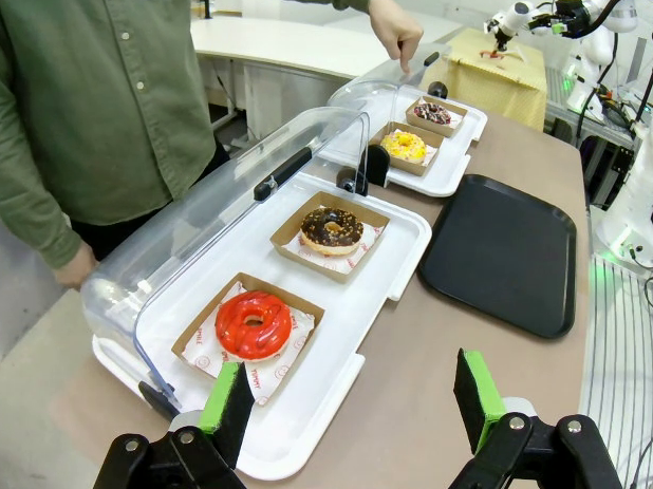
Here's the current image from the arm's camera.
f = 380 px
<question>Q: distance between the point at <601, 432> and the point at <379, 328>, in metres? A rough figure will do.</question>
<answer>It comes to 0.46 metres.</answer>
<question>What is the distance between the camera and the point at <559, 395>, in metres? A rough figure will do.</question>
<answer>Looks like 0.42 metres.</answer>
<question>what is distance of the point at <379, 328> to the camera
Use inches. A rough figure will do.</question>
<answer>19 inches, roughly.</answer>
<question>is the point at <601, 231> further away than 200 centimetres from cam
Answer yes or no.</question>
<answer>no</answer>
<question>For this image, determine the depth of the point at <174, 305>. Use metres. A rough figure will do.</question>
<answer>0.48 metres.</answer>
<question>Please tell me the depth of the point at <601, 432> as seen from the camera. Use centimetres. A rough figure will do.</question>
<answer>I'd estimate 48 centimetres.</answer>
